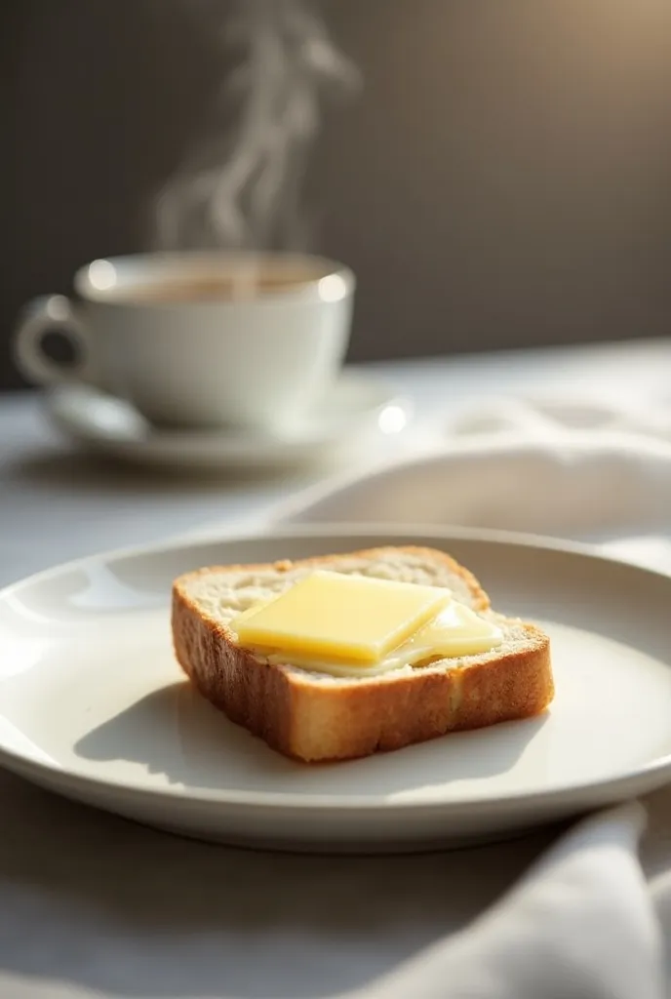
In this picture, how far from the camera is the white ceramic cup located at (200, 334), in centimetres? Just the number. 91.8
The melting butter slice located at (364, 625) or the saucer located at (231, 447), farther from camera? saucer
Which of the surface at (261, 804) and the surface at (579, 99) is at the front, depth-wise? surface at (261, 804)
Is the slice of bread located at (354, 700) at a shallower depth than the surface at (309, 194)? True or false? true
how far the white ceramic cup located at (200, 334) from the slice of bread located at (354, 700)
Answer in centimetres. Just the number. 39.5
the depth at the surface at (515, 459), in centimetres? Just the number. 80.7
